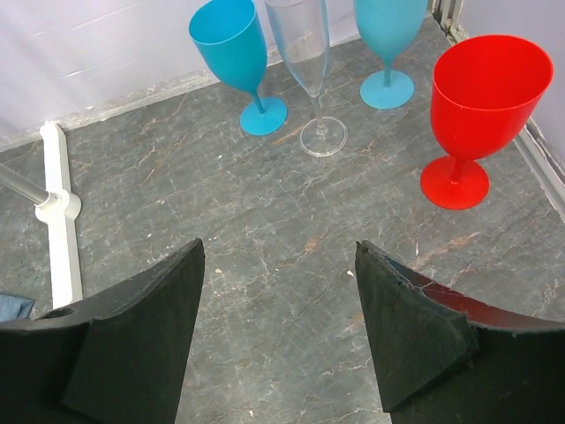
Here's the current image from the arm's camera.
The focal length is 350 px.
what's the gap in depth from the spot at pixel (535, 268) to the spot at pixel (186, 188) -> 15.1cm farther.
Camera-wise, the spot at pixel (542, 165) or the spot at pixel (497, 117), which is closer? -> The spot at pixel (497, 117).
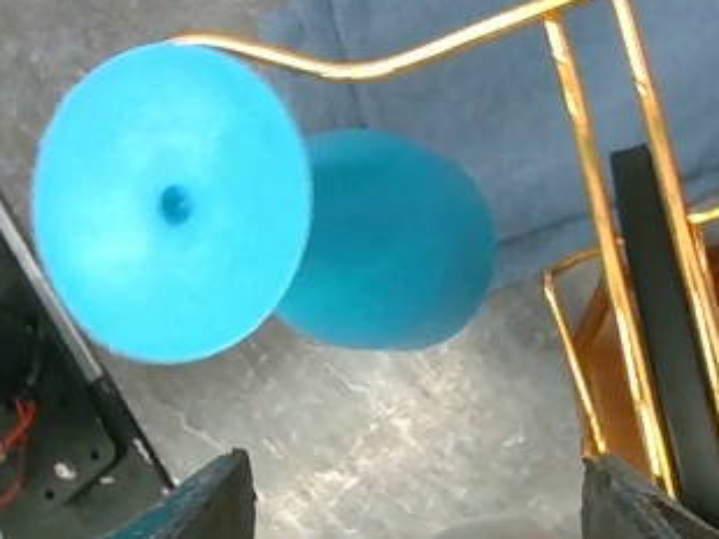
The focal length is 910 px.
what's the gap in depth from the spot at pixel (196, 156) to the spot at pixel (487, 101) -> 24.8cm farther.
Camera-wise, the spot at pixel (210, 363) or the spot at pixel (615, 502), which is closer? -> The spot at pixel (615, 502).
